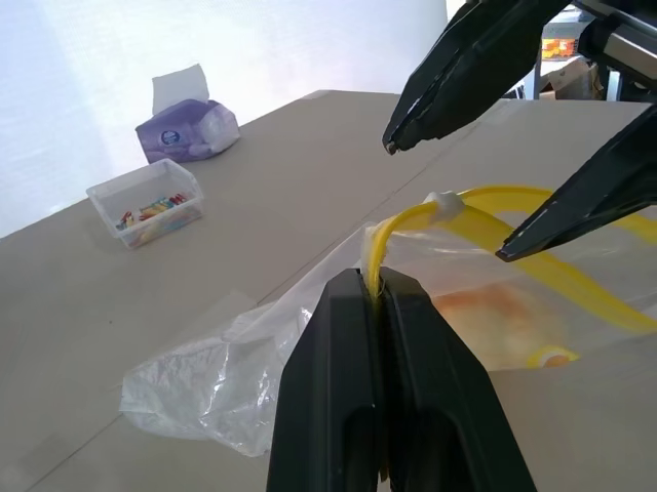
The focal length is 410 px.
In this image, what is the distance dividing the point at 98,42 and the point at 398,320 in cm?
78.8

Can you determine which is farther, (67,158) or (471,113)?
(67,158)

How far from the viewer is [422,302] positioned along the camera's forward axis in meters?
0.07

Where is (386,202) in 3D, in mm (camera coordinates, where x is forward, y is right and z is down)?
(391, 55, -46)

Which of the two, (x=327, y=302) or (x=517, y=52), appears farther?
(x=517, y=52)

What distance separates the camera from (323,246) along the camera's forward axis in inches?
13.81

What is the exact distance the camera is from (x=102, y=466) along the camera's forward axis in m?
0.22

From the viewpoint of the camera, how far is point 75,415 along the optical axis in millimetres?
257

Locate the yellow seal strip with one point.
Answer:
[482,200]

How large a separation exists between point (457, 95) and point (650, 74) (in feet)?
0.16

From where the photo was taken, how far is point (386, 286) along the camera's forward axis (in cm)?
8.1

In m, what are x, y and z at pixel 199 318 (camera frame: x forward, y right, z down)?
(0.303, -0.098, 0.052)

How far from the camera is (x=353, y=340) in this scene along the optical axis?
0.07 metres

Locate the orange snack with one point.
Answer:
(503, 317)

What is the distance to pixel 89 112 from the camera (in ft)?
2.28

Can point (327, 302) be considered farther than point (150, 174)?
No

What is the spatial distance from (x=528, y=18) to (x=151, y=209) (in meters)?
0.45

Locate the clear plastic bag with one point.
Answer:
(258, 350)

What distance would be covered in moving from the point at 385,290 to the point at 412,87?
67 mm

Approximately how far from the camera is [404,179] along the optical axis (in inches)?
16.54
